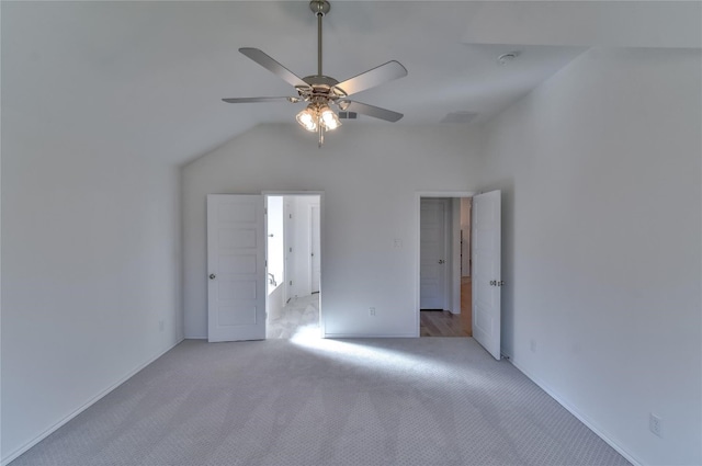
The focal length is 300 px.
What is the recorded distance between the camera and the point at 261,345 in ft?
12.4

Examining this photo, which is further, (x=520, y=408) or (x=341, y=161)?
(x=341, y=161)

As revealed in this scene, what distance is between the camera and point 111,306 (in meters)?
2.77

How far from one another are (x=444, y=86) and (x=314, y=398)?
3.11 m

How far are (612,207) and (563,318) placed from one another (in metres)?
1.01

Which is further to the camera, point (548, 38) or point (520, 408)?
point (520, 408)

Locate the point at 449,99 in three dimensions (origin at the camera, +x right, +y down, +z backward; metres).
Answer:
(1.04, -1.42, -3.12)

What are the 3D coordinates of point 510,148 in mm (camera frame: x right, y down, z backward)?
(1794, -949, -3318)

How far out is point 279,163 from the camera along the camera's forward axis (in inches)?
156

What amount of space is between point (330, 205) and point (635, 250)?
300 cm

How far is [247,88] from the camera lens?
9.04 feet

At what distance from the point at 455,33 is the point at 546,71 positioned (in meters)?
1.10

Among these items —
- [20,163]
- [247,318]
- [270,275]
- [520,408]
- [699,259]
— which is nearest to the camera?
[699,259]

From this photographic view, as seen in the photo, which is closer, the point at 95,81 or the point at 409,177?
the point at 95,81

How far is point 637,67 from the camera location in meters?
1.87

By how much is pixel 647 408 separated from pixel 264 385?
286 cm

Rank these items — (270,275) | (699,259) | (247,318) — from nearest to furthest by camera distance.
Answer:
(699,259), (247,318), (270,275)

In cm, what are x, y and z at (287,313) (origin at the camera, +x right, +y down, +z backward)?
(-111, 141, -520)

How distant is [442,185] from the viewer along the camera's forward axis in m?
4.04

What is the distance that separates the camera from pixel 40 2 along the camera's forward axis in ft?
4.90

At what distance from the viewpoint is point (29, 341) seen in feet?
6.69

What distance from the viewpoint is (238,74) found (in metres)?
2.51

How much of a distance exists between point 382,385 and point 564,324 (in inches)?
66.5
